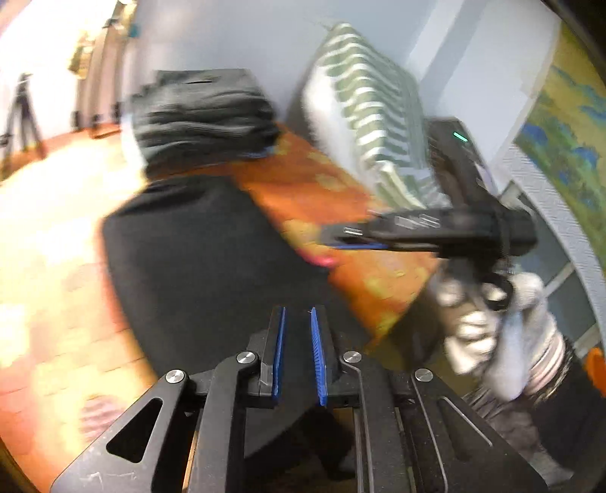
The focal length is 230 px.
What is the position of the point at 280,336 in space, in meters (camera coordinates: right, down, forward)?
(-0.008, 0.035, 0.094)

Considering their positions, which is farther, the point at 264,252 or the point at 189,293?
the point at 264,252

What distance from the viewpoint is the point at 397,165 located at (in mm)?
658

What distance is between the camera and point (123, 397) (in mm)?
113

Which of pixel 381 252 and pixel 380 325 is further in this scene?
pixel 381 252

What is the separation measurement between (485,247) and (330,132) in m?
0.578

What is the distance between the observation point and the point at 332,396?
63mm

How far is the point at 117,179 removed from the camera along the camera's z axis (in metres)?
0.257

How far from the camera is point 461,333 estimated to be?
150mm

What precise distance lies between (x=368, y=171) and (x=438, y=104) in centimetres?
102.6

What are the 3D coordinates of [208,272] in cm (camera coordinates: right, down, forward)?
(-8.7, 1.9, 21.2)

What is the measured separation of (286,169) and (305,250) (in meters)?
0.219

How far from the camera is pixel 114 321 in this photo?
150 mm

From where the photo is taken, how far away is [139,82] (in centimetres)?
33.8

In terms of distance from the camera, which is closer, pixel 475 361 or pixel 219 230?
pixel 475 361

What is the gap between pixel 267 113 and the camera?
1.082 feet

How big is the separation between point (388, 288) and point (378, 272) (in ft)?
0.093

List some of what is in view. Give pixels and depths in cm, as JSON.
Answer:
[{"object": "orange flowered bed cover", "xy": [321, 182], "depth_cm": 46.8}, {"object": "black pants", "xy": [197, 266], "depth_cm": 21.2}]
